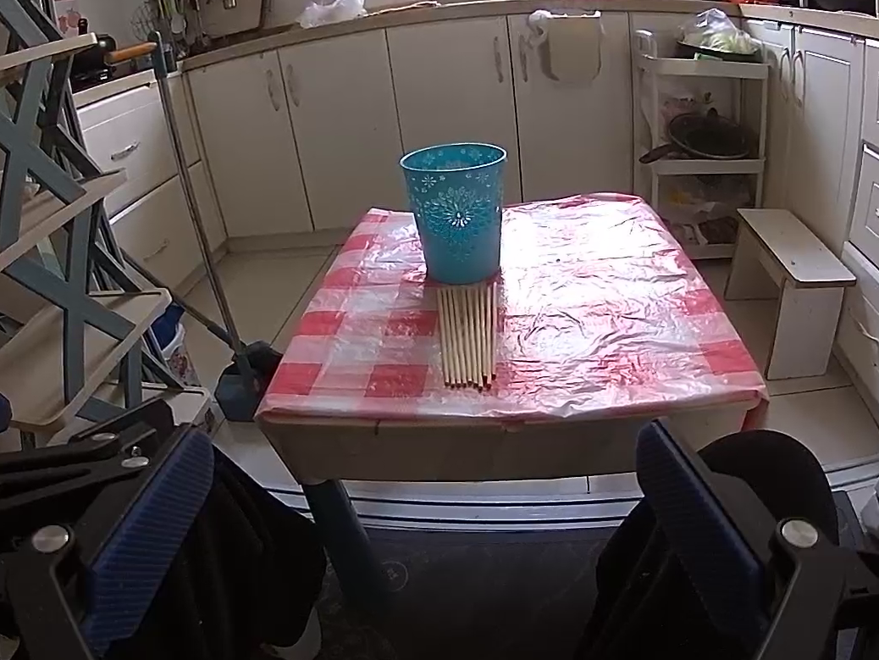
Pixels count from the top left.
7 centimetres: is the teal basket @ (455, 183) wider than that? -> Yes.
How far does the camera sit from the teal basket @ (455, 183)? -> The depth is 60.7 centimetres.
